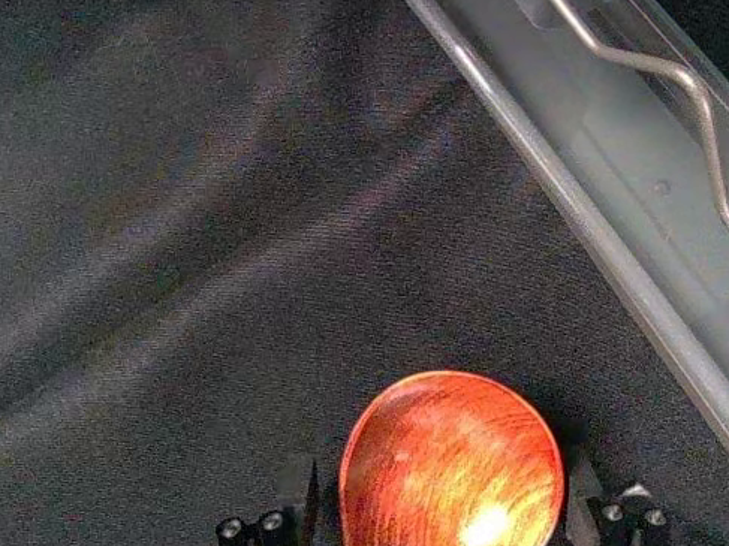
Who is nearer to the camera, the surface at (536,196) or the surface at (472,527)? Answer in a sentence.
The surface at (472,527) is nearer the lens.
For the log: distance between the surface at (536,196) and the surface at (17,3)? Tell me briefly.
Just about 22.1cm.
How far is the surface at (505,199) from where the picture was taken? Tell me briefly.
Around 20.0cm.
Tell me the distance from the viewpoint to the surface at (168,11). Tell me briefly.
Roughly 23.2cm from the viewpoint.
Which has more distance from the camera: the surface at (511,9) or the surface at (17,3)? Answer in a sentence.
The surface at (17,3) is further.
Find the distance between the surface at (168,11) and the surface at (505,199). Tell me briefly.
Somewhere around 15.1cm.
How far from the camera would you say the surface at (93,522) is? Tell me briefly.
Maybe 19.7cm.
